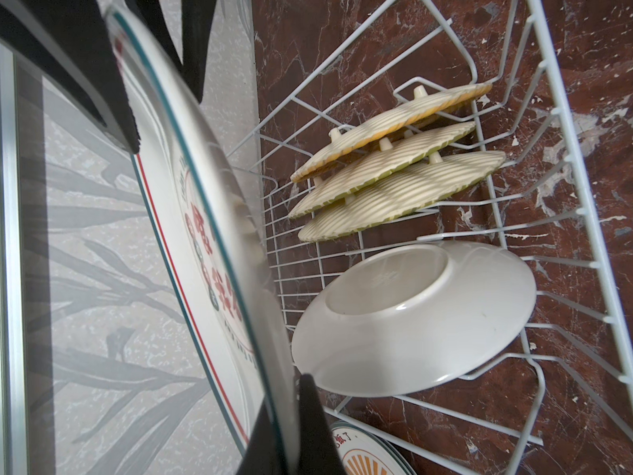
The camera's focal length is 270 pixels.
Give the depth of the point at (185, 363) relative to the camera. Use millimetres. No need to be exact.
470 millimeters

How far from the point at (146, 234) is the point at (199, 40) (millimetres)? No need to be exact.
415 millimeters

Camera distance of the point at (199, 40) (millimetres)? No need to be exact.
116 millimeters

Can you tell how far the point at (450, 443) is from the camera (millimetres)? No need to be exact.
309 millimeters

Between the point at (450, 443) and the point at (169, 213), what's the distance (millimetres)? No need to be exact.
362 millimeters

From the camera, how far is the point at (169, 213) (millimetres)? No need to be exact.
177 millimeters

